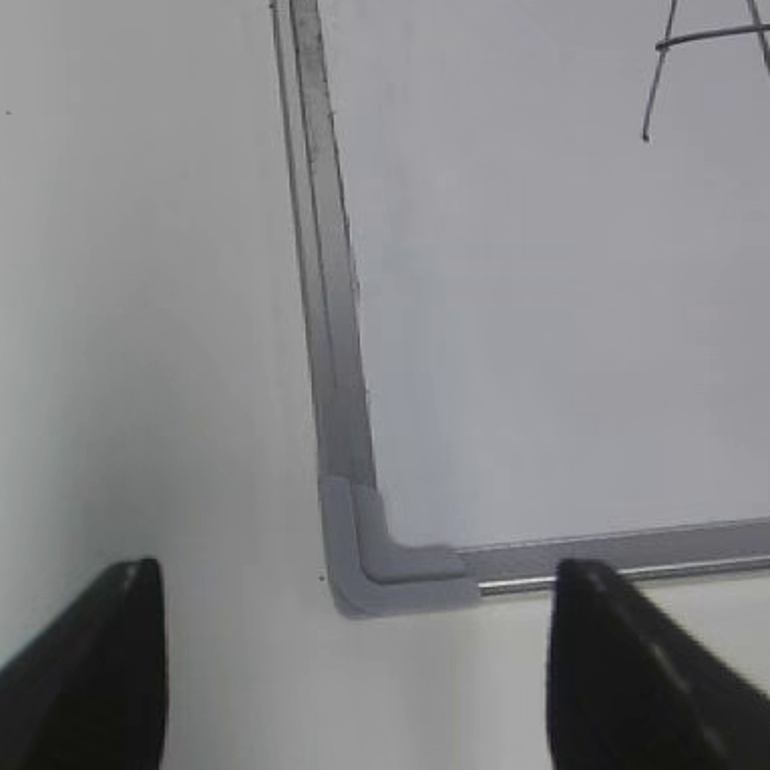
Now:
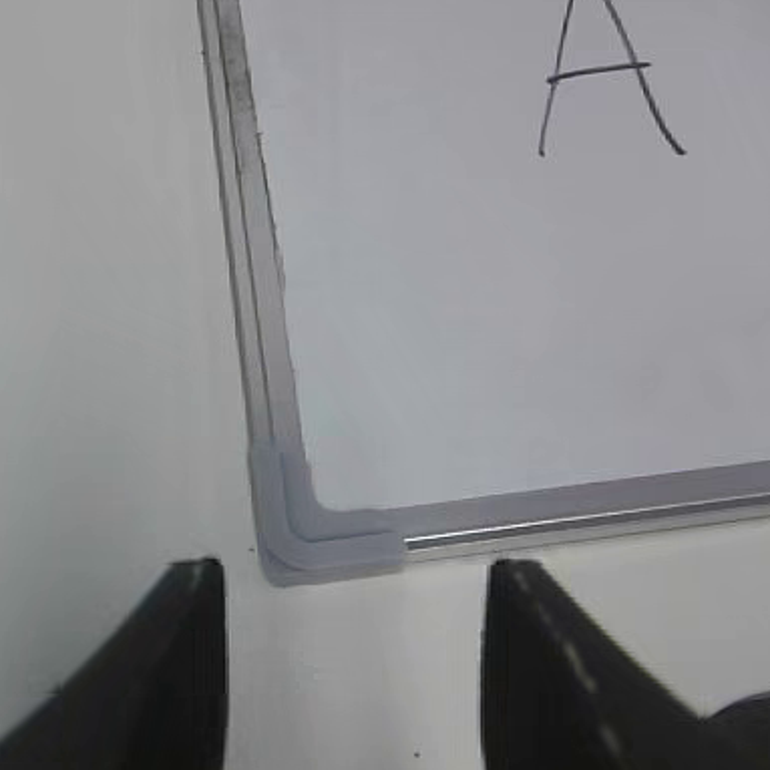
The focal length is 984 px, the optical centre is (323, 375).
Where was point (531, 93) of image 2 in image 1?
[636, 63]
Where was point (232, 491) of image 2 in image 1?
[302, 521]
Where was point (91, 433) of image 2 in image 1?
[161, 455]
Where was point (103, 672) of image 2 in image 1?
on the gripper
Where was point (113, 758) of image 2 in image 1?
on the gripper
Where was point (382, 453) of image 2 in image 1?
[457, 484]
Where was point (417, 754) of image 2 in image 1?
out of view
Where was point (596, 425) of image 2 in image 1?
[685, 459]
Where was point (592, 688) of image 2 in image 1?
on the gripper
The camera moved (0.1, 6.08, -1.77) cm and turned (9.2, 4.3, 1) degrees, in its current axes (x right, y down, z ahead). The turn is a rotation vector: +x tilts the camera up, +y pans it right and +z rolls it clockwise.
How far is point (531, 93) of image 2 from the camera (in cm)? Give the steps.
Same point in image 1: (636, 63)
Lens distortion: small
Without the rotation = (636, 63) rotated by (-9.2, -4.3, -1) degrees = (543, 230)
Parallax in y = 230 - 93 = 137 px
Pixels from centre = 230 - 375 = -145 px
Depth = (focal length × move down - pixels from centre × move ahead) / parallax = (984 × 6.08 - (-145) × (-1.77)) / 137 = (5982.72 - 256.65) / 137 = 5726.07 / 137 = 41.8 cm
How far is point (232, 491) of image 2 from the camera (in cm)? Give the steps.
Same point in image 1: (302, 521)
Lens distortion: small
Without the rotation = (302, 521) rotated by (-9.2, -4.3, -1) degrees = (230, 690)
Parallax in y = 690 - 491 = 199 px
Pixels from centre = 690 - 375 = 315 px
Depth = (focal length × move down - pixels from centre × move ahead) / parallax = (984 × 6.08 - 315 × (-1.77)) / 199 = (5982.72 - (-557.55)) / 199 = 6540.27 / 199 = 32.9 cm
